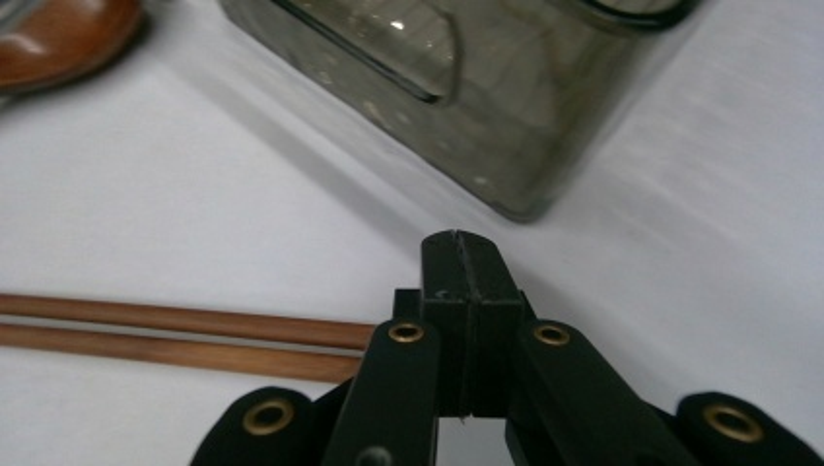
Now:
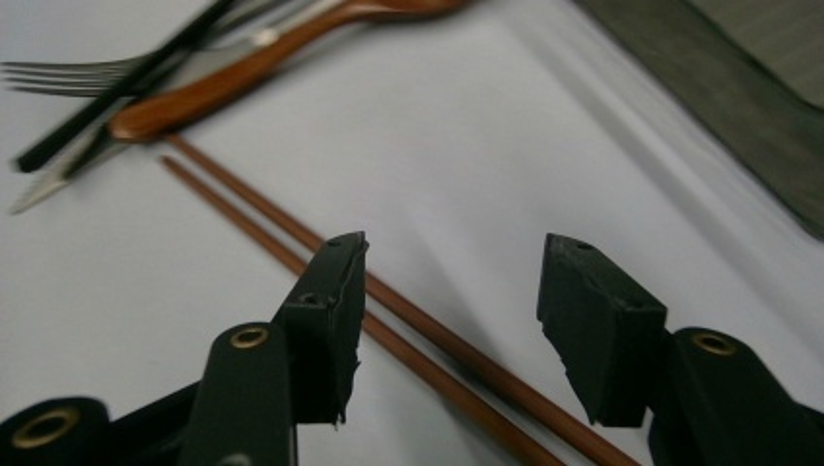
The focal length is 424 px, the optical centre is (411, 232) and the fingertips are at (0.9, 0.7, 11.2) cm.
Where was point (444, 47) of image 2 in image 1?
[102, 110]
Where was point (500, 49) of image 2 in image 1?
[168, 98]
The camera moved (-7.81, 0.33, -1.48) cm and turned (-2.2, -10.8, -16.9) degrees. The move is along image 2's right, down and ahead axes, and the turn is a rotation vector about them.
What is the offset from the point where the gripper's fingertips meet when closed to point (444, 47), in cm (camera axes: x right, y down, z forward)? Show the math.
In image 1: (102, 110)
Lens distortion: small
Corrected for the turn = (102, 110) rotated by (2.2, 10.8, 16.9) degrees = (251, 39)
Disparity in x = 251 - 444 = -193 px
Pixels from centre = 251 - 411 = -160 px
Depth = (focal length × move right - pixels from centre × move ahead) / disparity = (424 × (-7.81) - (-160) × (-1.48)) / (-193) = (-3311.44 - 236.8) / (-193) = -3548.24 / (-193) = 18.4 cm
Right of the camera = (x - centre x) × depth / focal length = (444 - 411) × 18.4 / 424 = 1.4 cm
Down from the camera = (y - centre y) × depth / focal length = (47 - 232) × 18.4 / 424 = -8.0 cm
Offset = (right, down, depth) - fingertips = (1.4, -8.0, 18.4) - (0.9, 0.7, 11.2) = (0.5, -8.7, 7.2) cm
If I closed now, would that point be between the fingertips? no
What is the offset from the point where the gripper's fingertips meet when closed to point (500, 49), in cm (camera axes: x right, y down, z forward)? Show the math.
In image 1: (168, 98)
Lens distortion: small
Corrected for the turn = (168, 98) rotated by (2.2, 10.8, 16.9) degrees = (308, 41)
Disparity in x = 308 - 500 = -192 px
Pixels from centre = 308 - 411 = -103 px
Depth = (focal length × move right - pixels from centre × move ahead) / disparity = (424 × (-7.81) - (-103) × (-1.48)) / (-192) = (-3311.44 - 152.44) / (-192) = -3463.88 / (-192) = 18.0 cm
Right of the camera = (x - centre x) × depth / focal length = (500 - 411) × 18.0 / 424 = 3.8 cm
Down from the camera = (y - centre y) × depth / focal length = (49 - 232) × 18.0 / 424 = -7.8 cm
Offset = (right, down, depth) - fingertips = (3.8, -7.8, 18.0) - (0.9, 0.7, 11.2) = (2.9, -8.5, 6.8) cm
If I closed now, would that point be between the fingertips? no
